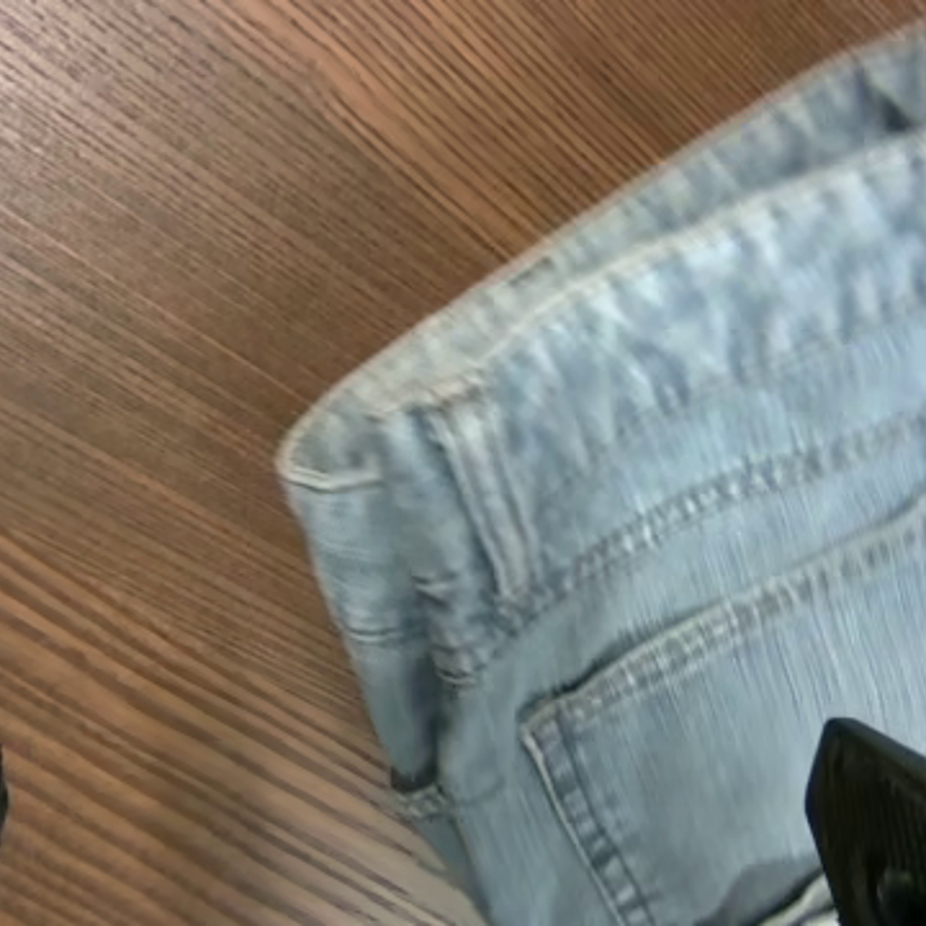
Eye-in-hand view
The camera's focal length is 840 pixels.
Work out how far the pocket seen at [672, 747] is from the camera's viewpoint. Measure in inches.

8.8 inches

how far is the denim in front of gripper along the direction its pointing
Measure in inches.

4.6 inches

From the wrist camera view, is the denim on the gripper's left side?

no

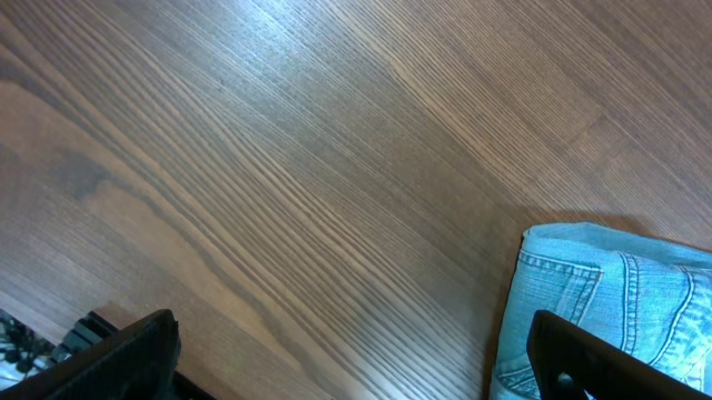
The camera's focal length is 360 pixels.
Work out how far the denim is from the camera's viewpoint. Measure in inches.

11.3 inches

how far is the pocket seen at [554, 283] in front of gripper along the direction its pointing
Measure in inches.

6.6 inches

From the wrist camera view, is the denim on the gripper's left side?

no

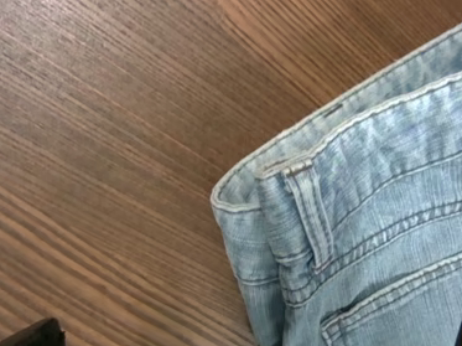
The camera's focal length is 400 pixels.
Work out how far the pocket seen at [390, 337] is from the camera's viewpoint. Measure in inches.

8.8 inches

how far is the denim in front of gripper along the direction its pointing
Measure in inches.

4.5 inches

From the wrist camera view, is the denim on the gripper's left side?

no

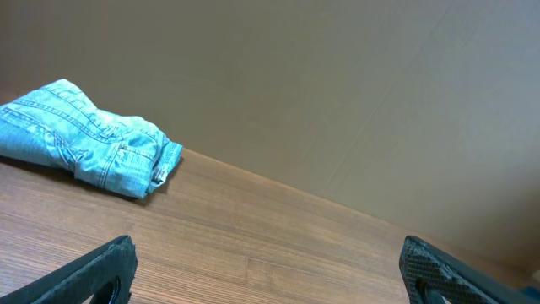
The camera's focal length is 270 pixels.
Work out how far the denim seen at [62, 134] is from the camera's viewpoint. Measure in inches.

15.3 inches

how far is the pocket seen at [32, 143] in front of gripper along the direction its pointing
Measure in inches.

9.9 inches

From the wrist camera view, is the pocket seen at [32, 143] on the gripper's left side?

yes

